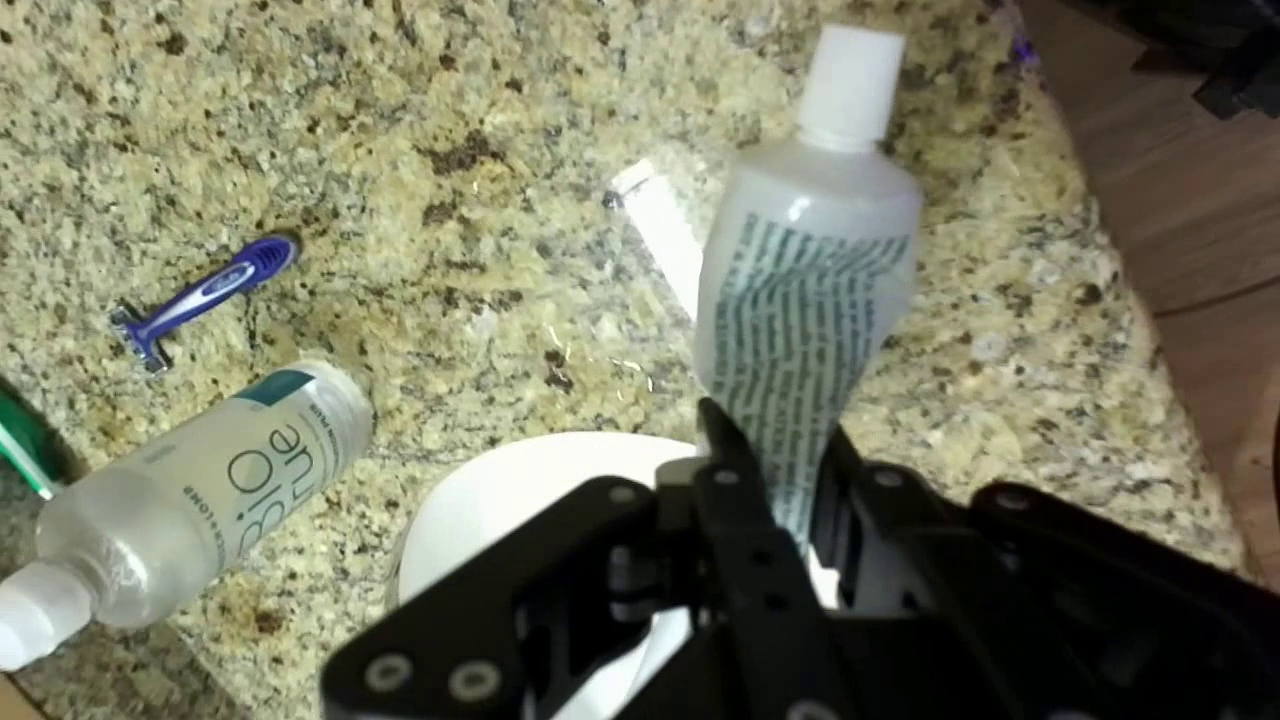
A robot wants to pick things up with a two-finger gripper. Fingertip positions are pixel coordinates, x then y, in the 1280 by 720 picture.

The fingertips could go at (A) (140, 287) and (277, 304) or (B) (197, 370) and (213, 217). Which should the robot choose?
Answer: B

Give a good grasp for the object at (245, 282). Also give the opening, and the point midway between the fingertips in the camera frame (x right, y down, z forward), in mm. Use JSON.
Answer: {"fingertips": [[198, 363], [217, 221]], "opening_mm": 79, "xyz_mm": [-205, -32, 349]}

